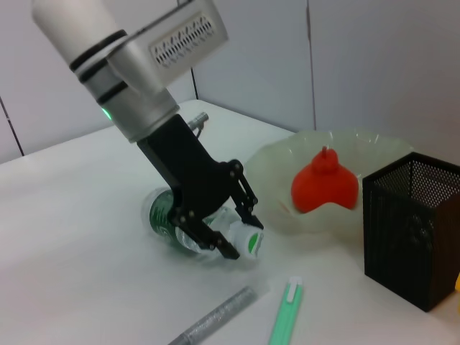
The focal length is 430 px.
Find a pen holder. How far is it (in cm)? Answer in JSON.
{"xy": [427, 192], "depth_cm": 42.1}
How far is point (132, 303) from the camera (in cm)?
44.6
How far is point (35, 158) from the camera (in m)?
0.833
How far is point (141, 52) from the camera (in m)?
0.316
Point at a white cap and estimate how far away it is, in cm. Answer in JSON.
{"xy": [248, 236], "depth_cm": 43.6}
